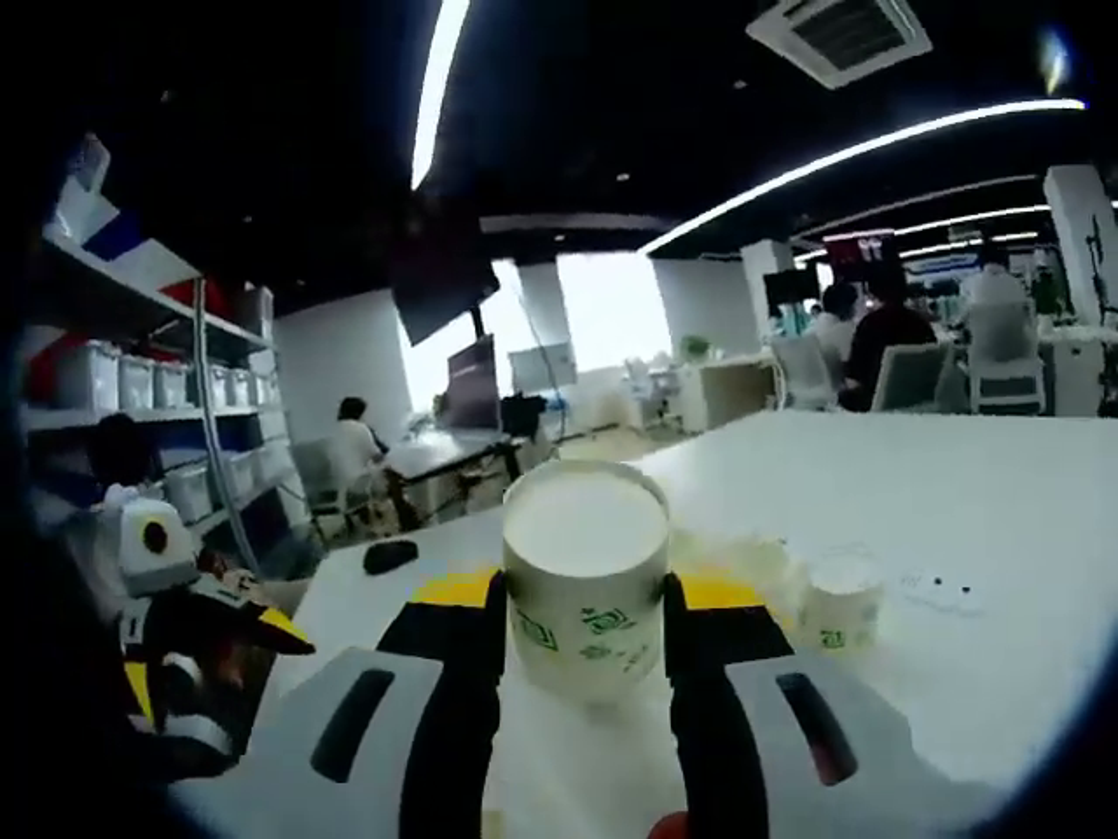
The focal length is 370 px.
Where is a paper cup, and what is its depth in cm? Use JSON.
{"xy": [584, 520], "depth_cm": 10.6}
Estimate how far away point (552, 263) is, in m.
5.070
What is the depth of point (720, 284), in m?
6.036
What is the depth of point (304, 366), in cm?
367.0
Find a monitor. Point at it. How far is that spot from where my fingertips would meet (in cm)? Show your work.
Where the fingertips would meet: at (613, 558), depth ≈ 12.8 cm
Monitor: at (472, 367), depth ≈ 93.5 cm
Ahead = object depth − fingertip depth = 93.5 − 12.8 = 80.7 cm
Right of the fingertips ≈ -29.9 cm
Down from the fingertips ≈ -15.9 cm
Straight-line distance = √(ahead² + right² + down²) = √(80.7² + (-29.9)² + (-15.9)²) = 87.5 cm
